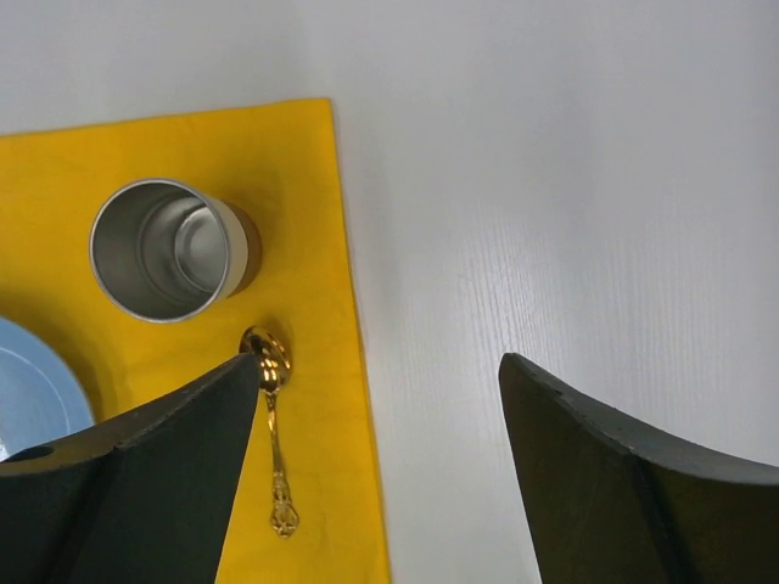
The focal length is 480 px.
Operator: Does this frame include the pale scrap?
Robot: No.
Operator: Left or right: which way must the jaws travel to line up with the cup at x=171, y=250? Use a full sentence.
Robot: To line up with the cup at x=171, y=250, the gripper must shift left.
